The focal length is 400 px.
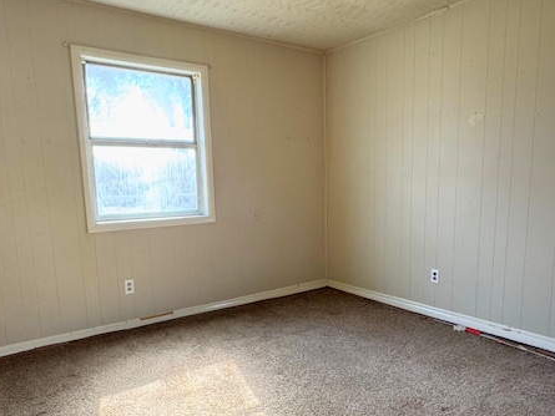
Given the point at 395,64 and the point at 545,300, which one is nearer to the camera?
the point at 545,300

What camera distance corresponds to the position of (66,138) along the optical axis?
3.06 meters

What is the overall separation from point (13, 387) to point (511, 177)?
11.7ft

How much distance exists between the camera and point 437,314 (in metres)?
3.35

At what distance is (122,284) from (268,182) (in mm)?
1679

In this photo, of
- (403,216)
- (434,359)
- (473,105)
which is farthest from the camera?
(403,216)

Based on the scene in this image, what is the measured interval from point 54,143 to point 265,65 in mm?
2019

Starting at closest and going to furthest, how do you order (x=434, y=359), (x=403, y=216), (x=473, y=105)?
(x=434, y=359), (x=473, y=105), (x=403, y=216)

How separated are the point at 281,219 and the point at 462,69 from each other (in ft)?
6.91

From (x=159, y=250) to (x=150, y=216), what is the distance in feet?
1.02

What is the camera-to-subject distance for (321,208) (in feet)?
14.6

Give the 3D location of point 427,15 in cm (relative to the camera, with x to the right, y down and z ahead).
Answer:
(122, -155, 334)

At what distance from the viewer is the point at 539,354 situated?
260 centimetres

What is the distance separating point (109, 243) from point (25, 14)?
1698 mm

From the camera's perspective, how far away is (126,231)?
3306 millimetres

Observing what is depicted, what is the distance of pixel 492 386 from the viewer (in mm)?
2220

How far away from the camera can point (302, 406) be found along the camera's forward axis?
2076mm

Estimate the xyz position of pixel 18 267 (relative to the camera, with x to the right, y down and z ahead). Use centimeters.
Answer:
(-187, 43, 290)

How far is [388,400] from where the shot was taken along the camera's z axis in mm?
2116

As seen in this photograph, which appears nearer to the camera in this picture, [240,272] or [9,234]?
[9,234]

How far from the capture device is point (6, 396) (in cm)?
227

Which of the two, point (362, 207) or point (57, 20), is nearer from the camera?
point (57, 20)

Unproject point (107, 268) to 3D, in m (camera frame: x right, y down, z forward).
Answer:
(-1.37, 0.50, 3.24)
